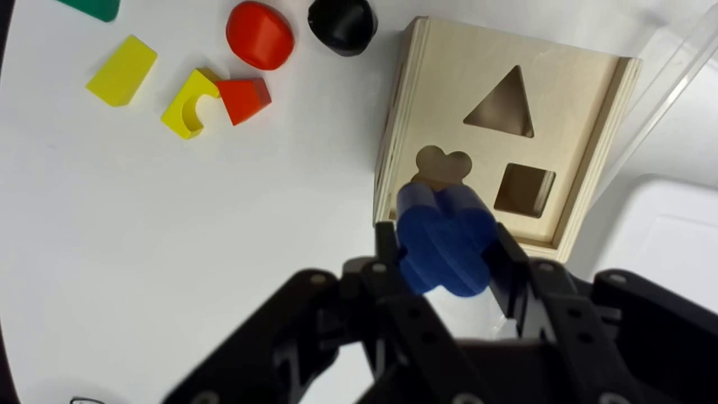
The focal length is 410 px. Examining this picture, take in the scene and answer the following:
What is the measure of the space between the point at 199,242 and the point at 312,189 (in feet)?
0.46

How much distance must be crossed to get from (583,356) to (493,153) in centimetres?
20.8

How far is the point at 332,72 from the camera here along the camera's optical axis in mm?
384

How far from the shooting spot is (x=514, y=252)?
0.14 m

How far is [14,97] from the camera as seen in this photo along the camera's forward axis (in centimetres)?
40.1

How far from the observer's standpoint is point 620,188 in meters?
0.30

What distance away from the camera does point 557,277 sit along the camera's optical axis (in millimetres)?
121

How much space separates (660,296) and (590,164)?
0.595 feet

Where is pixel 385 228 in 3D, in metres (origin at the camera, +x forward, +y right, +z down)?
(0.157, 0.009, 0.009)

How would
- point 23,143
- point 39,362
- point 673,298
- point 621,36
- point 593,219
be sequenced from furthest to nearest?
point 39,362
point 23,143
point 621,36
point 593,219
point 673,298

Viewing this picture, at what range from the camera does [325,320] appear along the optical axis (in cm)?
11.5

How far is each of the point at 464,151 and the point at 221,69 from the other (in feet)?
0.81

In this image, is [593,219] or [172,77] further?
[172,77]

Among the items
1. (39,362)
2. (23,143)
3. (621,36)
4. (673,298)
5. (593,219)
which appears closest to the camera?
(673,298)

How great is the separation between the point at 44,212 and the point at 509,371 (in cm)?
51.6

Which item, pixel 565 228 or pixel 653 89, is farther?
pixel 653 89

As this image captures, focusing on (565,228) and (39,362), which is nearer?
(565,228)

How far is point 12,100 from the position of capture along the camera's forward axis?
40.2 centimetres

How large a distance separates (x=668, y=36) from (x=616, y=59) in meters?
0.17

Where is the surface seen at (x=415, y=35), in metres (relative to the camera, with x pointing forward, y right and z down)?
(0.245, 0.032, -0.100)

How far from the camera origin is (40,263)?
1.523 feet

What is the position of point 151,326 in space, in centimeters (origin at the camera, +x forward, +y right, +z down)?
(48.9, -25.1, 14.6)

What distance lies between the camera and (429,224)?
153 millimetres
